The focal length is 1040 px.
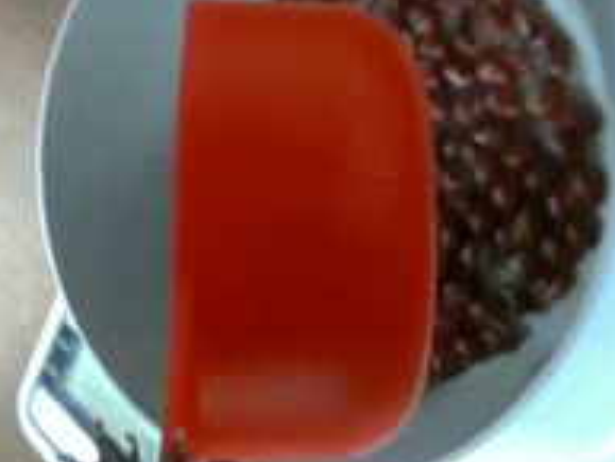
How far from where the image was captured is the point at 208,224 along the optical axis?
105 millimetres

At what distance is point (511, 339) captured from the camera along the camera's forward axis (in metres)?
0.204

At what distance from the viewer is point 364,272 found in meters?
0.108

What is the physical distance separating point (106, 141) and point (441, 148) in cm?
7.2

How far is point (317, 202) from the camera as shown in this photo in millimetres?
107

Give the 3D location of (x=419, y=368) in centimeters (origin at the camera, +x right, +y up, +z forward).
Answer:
(1.1, -1.4, 11.3)

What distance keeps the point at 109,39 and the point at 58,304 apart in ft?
0.363

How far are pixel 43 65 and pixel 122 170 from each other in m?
0.120

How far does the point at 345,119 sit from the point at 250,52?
13mm

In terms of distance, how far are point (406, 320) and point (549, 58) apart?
10.6 centimetres

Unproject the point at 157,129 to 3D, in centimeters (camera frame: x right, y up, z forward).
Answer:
(-3.4, 2.3, 23.2)

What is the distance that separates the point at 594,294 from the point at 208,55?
0.110 metres

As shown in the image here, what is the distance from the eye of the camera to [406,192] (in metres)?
0.110

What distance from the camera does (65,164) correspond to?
0.218m

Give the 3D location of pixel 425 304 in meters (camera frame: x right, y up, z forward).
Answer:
(0.012, -0.007, 0.111)

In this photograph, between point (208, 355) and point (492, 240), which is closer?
point (208, 355)

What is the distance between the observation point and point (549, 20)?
0.201 metres

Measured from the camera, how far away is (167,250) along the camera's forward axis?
0.760 feet

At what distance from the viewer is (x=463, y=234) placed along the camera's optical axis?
20.8 cm
